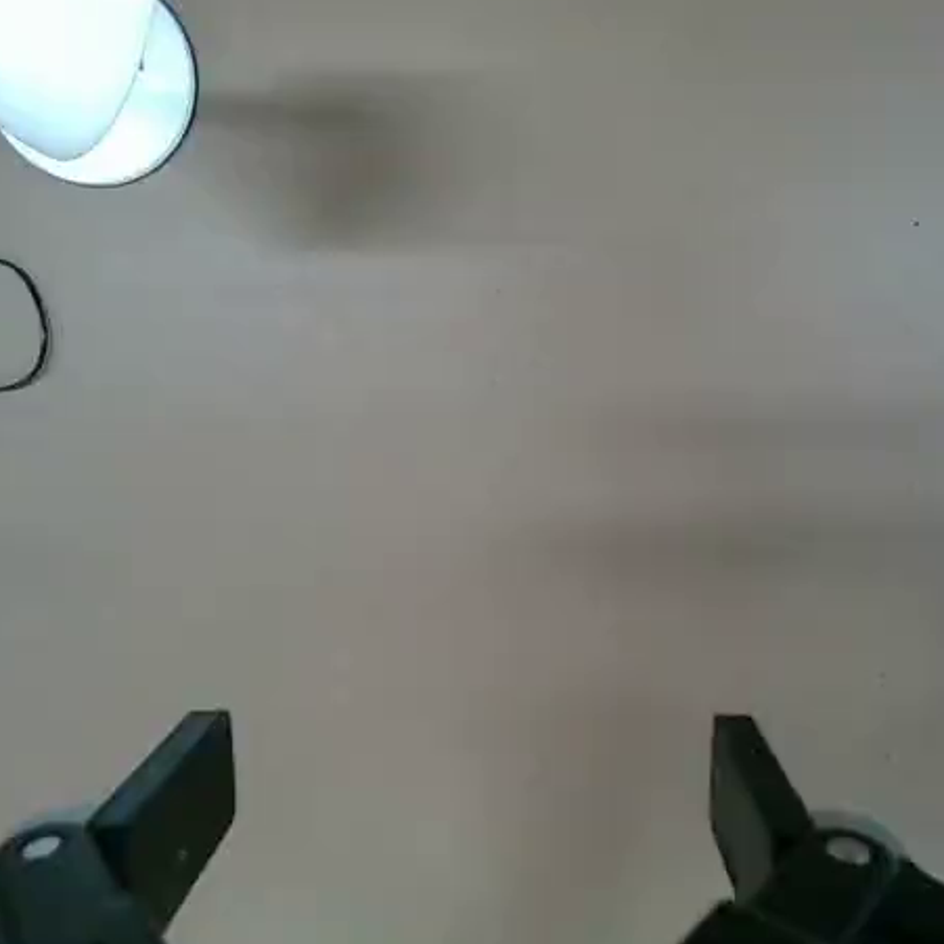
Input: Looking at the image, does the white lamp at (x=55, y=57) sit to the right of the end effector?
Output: No
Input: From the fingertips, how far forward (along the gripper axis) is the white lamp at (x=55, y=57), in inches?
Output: Approximately 5.8 inches
